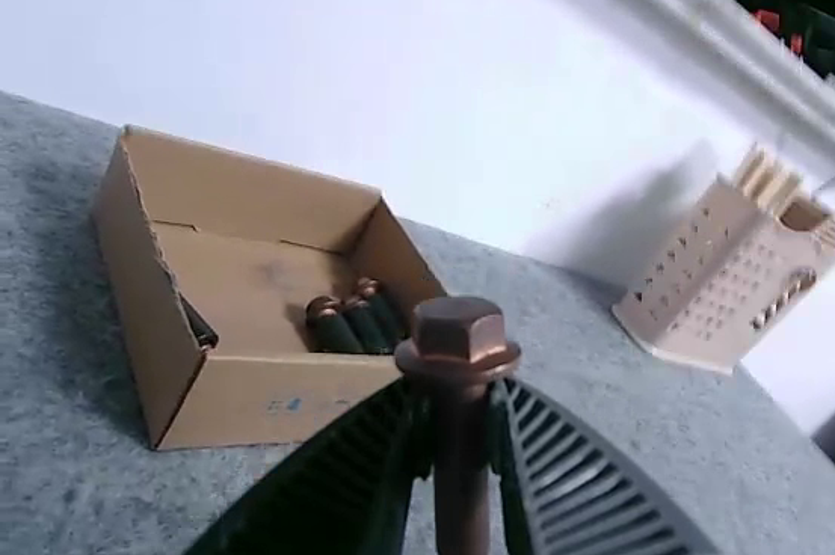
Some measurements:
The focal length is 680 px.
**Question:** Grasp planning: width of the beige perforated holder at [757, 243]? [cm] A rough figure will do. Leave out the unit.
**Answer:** 19

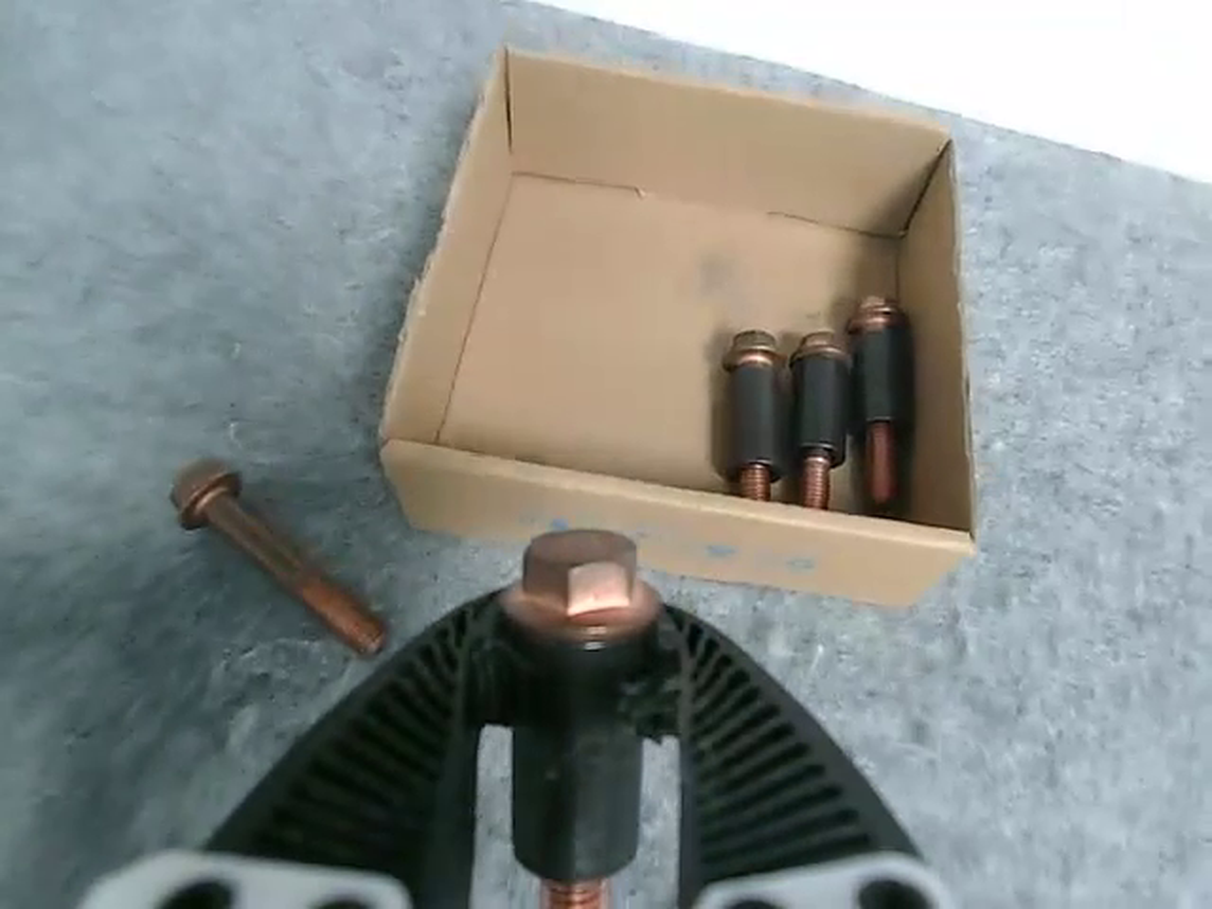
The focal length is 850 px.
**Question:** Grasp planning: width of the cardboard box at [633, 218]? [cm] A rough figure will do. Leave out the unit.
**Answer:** 16

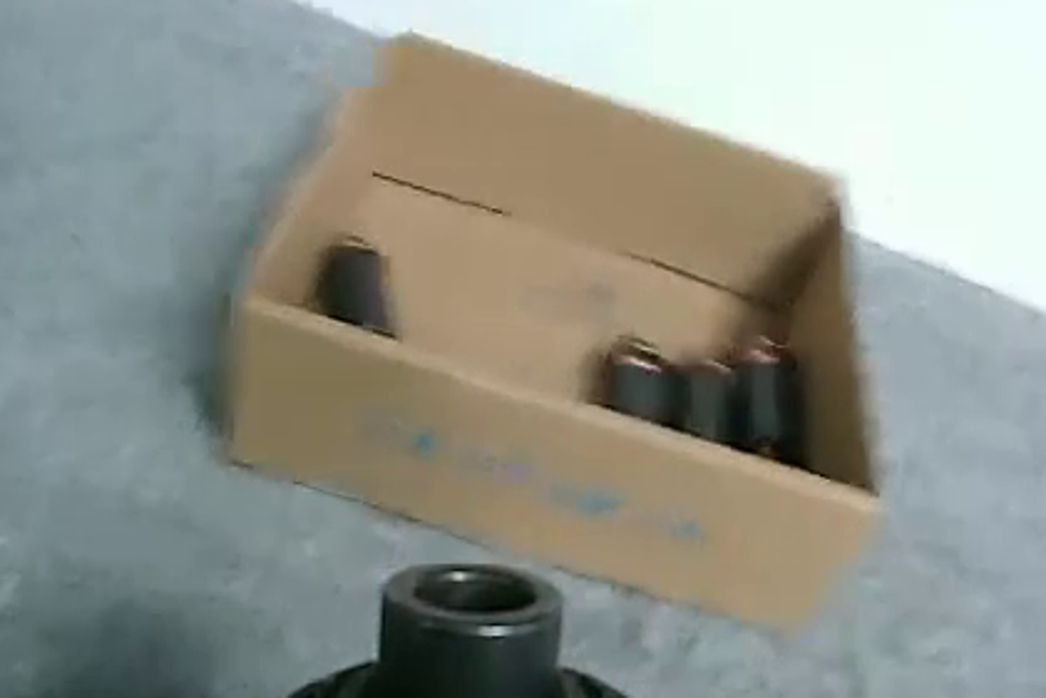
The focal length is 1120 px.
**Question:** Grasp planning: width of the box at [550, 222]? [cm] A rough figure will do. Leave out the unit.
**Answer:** 16

